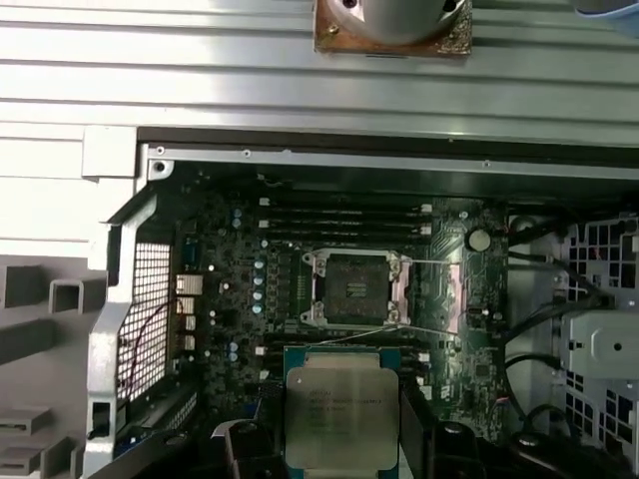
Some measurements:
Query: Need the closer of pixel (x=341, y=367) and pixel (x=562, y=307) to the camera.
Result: pixel (x=341, y=367)
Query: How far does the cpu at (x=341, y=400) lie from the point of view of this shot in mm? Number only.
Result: 149
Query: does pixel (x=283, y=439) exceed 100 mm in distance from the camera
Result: yes
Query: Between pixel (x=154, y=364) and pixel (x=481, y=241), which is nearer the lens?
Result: pixel (x=154, y=364)
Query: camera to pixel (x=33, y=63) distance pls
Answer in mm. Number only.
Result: 401
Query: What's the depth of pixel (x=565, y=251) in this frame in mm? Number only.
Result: 384
